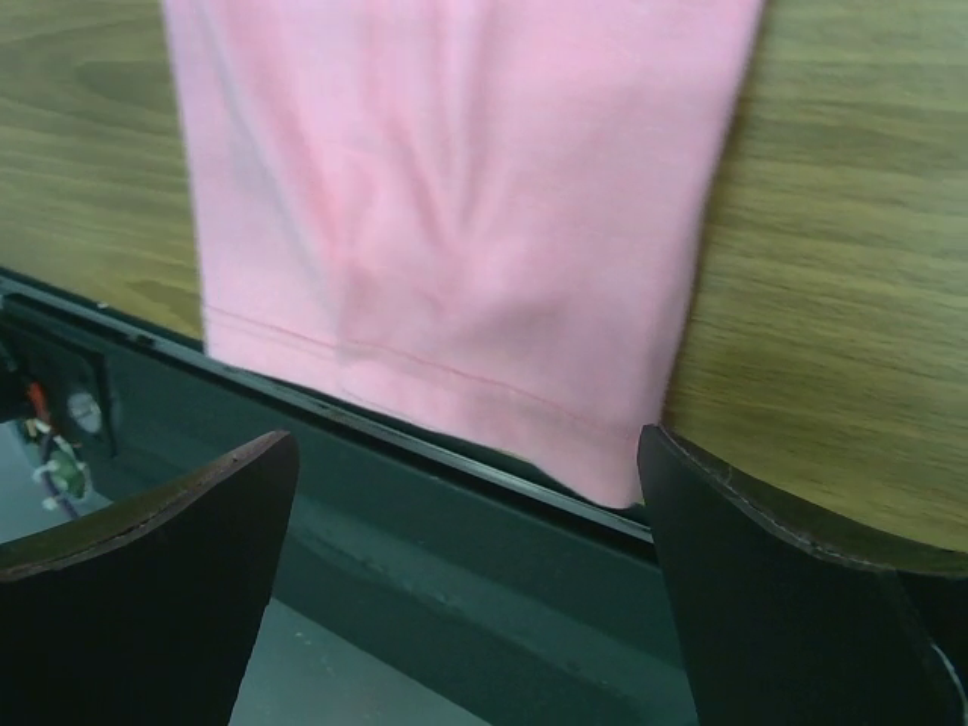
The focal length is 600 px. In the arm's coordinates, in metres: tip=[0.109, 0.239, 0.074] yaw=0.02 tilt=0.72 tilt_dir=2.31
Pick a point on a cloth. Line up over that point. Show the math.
Cloth: pixel (448, 192)
Where the gripper would land: (538, 389)
Error right in the picture ≈ -0.033 m
Error up in the picture ≈ 0.057 m
Picture right, in the arm's axes = (cos(yaw), sin(yaw)) = (cos(0.02), sin(0.02)) = (1.000, 0.020)
Picture up, in the arm's axes = (-sin(yaw), cos(yaw)) = (-0.020, 1.000)
Move = error right · picture right + error up · picture up = -0.033 · (1.000, 0.020) + 0.057 · (-0.020, 1.000) = (-0.034, 0.056) m
Goal = tip + move = (0.109, 0.239) + (-0.034, 0.056) = (0.075, 0.295) m
Distance to move = √((-0.034)² + 0.056²) = 0.066 m
Lined up to begin with (within 0.02 m)? 0.066 ≥ 0.02, so no
